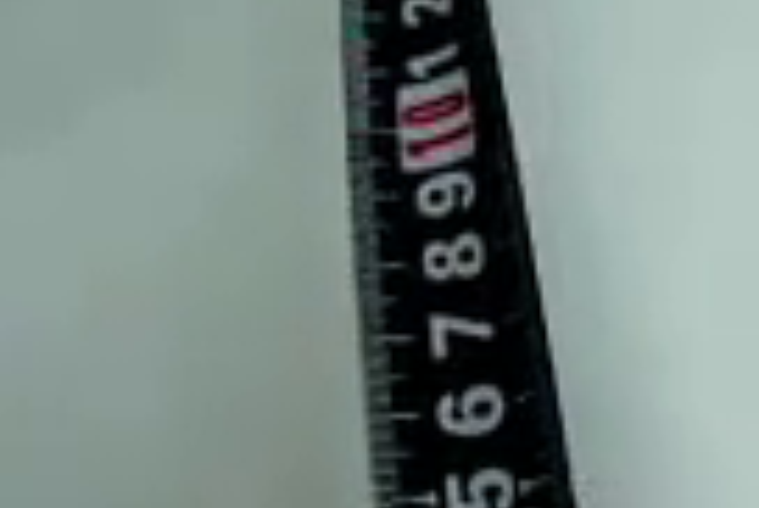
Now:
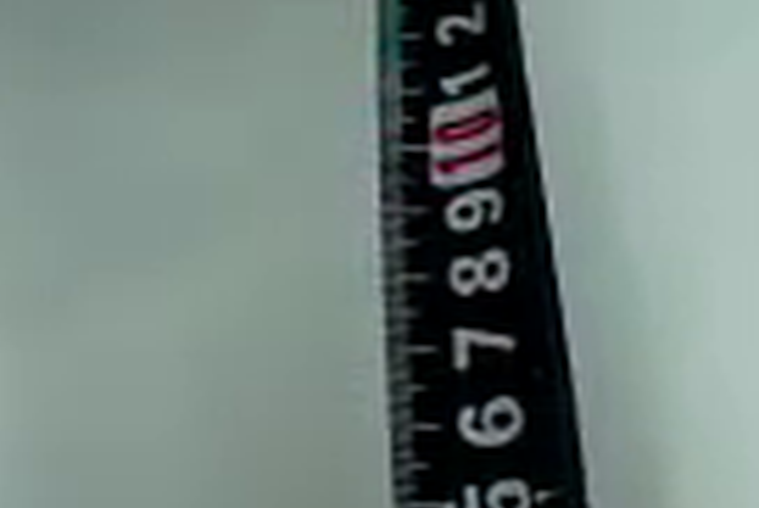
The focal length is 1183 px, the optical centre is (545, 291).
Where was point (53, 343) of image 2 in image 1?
[14, 154]
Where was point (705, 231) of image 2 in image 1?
[621, 38]
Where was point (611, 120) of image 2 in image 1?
out of view
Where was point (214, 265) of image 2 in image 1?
[168, 77]
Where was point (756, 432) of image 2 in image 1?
[666, 210]
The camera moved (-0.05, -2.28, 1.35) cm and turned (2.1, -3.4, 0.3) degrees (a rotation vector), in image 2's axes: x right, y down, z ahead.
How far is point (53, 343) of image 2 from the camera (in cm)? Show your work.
Same point in image 1: (14, 154)
Lens distortion: too large to triangulate
Depth ≈ 16.7 cm
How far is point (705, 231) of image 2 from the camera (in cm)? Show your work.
Same point in image 1: (621, 38)
Lens distortion: small
With the camera's turn undone = (621, 38) rotated by (-2.1, 3.4, -0.3) degrees = (690, 81)
Shift in y = 81 - 231 = -150 px
Pixels from centre = 81 - 291 = -210 px
Depth = (focal length * move down - pixels from centre * move ahead) / shift = (1183 * (-2.28) - (-210) * 1.35) / (-150) = (-2697.24 - (-283.5)) / (-150) = -2413.74 / (-150) = 16.1 cm
